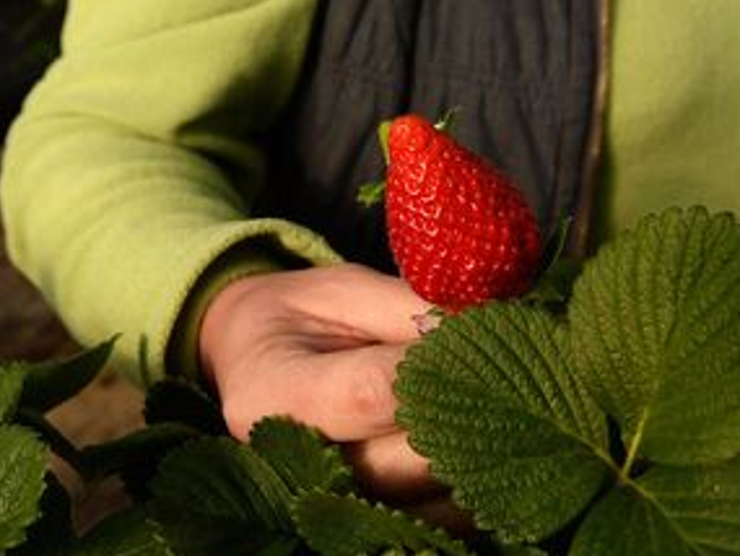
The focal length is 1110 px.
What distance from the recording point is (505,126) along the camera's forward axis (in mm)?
774

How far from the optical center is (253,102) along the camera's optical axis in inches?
31.1

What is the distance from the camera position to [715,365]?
0.30 metres

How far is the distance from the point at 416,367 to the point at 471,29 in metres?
0.50

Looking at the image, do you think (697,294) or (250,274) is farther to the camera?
(250,274)

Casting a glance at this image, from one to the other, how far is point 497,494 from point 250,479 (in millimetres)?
87

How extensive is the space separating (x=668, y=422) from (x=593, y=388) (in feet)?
0.07

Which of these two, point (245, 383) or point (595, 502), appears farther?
point (245, 383)

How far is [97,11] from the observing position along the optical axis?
77 cm

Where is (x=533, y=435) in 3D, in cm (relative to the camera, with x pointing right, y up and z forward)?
(4, -4, 30)

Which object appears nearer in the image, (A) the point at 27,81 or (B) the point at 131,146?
(B) the point at 131,146

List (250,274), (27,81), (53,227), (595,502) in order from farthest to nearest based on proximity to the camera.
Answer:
(27,81), (53,227), (250,274), (595,502)

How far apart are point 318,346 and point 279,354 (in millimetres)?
19

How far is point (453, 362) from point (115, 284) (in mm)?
353

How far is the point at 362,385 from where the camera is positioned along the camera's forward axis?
361 mm

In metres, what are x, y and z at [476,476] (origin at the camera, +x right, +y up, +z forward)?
(0.03, -0.05, 0.29)

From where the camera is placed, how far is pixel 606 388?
1.01 feet

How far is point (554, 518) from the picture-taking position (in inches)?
11.4

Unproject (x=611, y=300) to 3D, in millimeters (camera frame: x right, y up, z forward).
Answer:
(67, -6, 311)

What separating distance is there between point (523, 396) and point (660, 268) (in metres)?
0.05

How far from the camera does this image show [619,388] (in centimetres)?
31

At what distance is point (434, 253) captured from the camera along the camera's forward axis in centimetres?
35

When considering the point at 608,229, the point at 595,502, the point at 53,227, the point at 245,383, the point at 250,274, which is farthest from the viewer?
the point at 608,229
